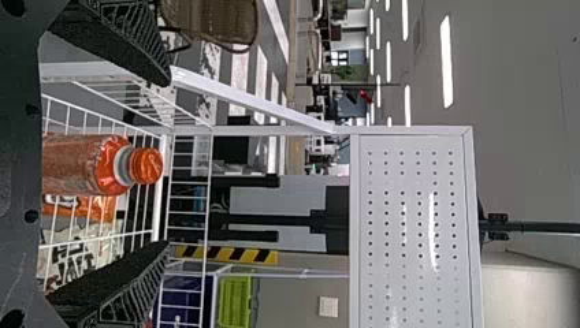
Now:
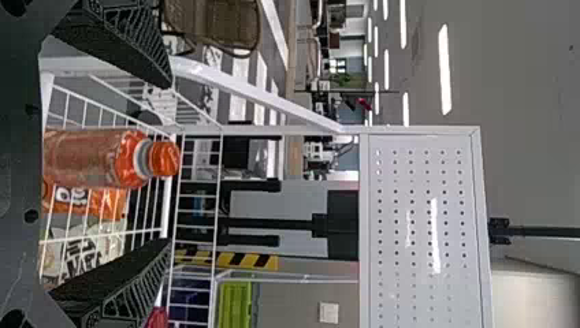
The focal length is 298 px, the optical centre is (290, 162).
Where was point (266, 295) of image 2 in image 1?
[265, 290]
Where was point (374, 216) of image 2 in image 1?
[364, 218]
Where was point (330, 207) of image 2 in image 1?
[328, 202]
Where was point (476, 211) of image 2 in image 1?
[468, 212]
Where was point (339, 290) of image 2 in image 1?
[339, 284]
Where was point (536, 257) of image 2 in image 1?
[536, 251]
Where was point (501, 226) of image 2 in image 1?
[499, 222]
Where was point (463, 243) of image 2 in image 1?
[453, 245]
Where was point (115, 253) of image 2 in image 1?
[108, 254]
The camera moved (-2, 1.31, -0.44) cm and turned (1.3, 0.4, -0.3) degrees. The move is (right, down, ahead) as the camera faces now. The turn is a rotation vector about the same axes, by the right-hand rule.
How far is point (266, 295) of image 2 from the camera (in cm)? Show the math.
Same point in image 1: (265, 290)
Lens distortion: small
Corrected for the turn = (265, 290) rotated by (-1.3, -0.4, 0.3) degrees = (262, 298)
Shift in x = 262 - 266 = -4 px, too small to triangulate
Depth ≈ 208.2 cm
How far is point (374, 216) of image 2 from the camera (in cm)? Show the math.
Same point in image 1: (364, 218)
Lens distortion: small
Corrected for the turn = (364, 218) rotated by (-1.3, -0.4, 0.3) degrees = (362, 225)
Shift in x = 362 - 374 = -12 px
Pixels from centre = 362 - 290 = 72 px
Depth = (focal length · move right - pixels from centre · move ahead) / shift = (298 · (-2) - 72 · (-0.44)) / (-12) = (-596 - (-31.68)) / (-12) = -564.32 / (-12) = 47.0 cm
